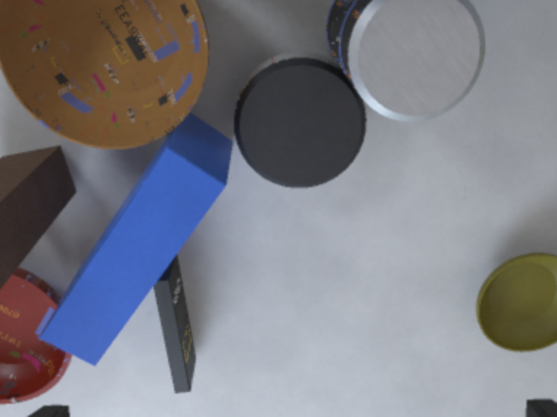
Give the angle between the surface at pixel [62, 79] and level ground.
51°
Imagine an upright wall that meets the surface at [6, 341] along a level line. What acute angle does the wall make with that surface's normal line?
0°
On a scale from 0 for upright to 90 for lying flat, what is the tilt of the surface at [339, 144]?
90°
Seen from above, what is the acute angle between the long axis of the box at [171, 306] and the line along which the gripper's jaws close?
86°
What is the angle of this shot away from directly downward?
22°
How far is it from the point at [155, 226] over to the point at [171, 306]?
3.7 inches
